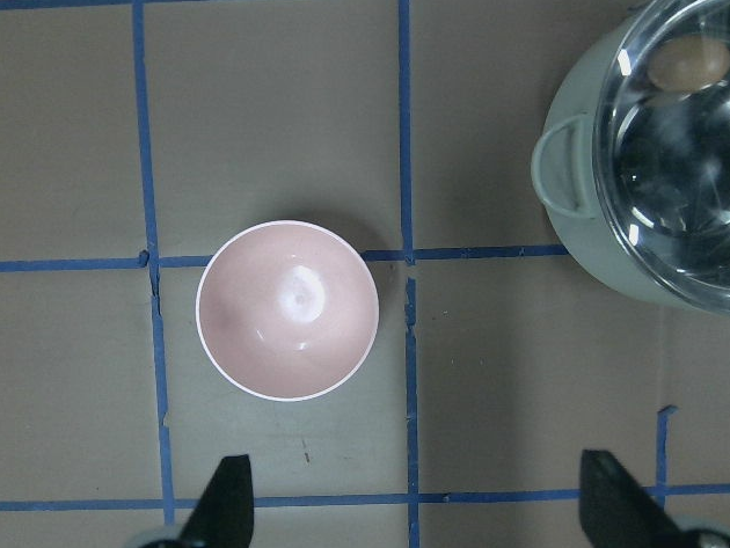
**Question:** Estimate the camera's range to the surface at column 665, row 129. (in cm)
**Answer:** 44.0 centimeters

**Question:** Measure the surface at column 353, row 60 to the surface at column 81, row 22, straight line. (in cm)
**Answer:** 24.9 centimeters

**Question:** How far into the scene is the surface at column 491, row 93, counting from the camera, in cm?
**Answer:** 48.3 centimeters

**Question:** Determine whether the surface at column 81, row 22 is positioned at a distance of less than 70 centimeters from the camera. Write 1 for yes and 0 for no.
**Answer:** 1

**Question:** Estimate depth: the surface at column 449, row 233. (in cm)
**Answer:** 49.6 centimeters

